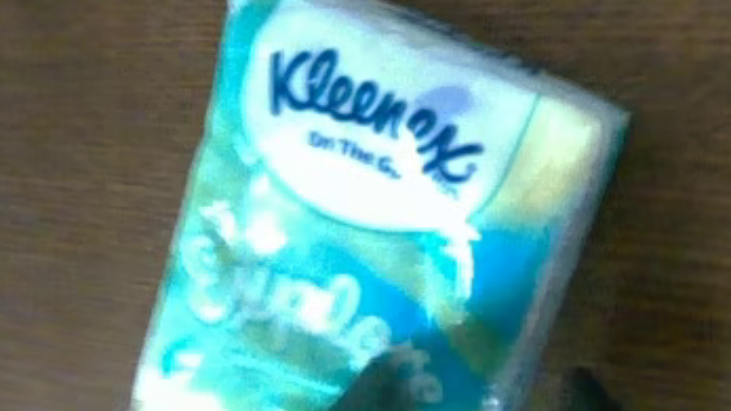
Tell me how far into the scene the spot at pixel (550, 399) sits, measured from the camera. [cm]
10.6 centimeters or so.

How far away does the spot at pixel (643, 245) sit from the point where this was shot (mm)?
Roughly 95 millimeters from the viewpoint.

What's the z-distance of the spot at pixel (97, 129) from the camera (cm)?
Maybe 16.3 centimeters.

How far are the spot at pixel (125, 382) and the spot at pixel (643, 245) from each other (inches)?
I get 4.7 inches.

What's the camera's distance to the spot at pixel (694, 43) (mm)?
About 88 millimeters from the camera.

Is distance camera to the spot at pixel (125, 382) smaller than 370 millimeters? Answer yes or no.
Yes.

